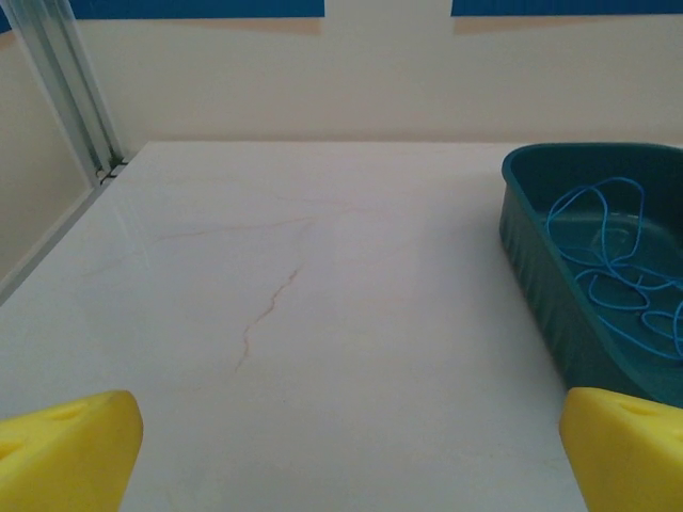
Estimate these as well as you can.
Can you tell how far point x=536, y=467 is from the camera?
20.3 cm

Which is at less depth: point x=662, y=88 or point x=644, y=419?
point x=644, y=419

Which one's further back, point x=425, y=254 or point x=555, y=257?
point x=425, y=254

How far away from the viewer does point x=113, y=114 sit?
47.9 cm

